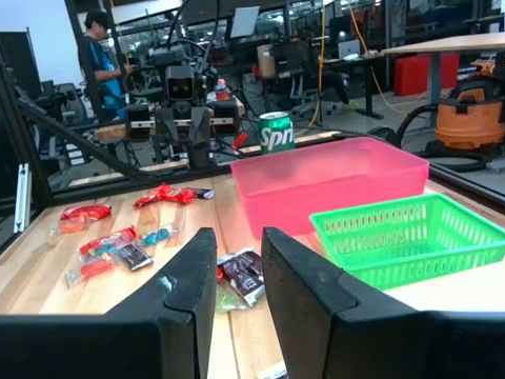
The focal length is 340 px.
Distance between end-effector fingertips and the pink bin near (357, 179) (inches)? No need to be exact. 15 in
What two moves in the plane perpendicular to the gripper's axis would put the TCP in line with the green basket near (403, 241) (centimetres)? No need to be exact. right 21 cm / down 14 cm
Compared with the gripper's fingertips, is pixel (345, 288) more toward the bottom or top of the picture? bottom
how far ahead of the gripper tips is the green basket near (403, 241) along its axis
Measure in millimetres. 250 mm
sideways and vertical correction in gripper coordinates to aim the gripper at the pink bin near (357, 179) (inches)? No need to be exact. right 7 in / down 4 in
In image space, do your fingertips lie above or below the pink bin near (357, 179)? below
